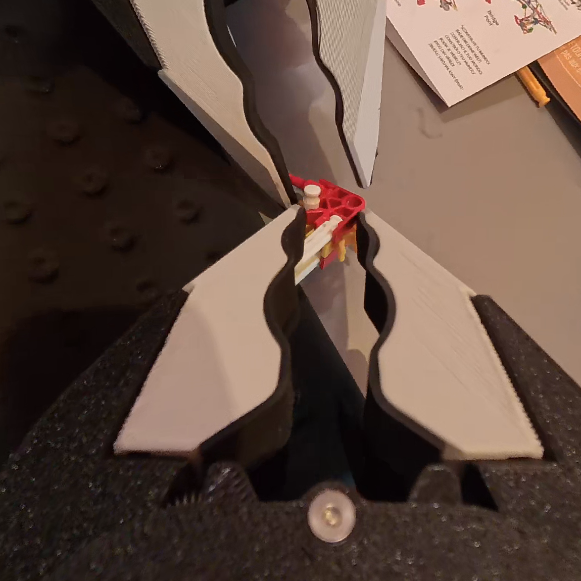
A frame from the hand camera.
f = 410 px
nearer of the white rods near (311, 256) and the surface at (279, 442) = The surface at (279, 442).
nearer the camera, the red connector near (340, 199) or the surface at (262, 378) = The surface at (262, 378).
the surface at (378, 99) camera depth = 13.2 cm.
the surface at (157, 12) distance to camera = 11.8 cm.
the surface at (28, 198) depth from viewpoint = 14.3 cm.
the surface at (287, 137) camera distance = 18.3 cm.
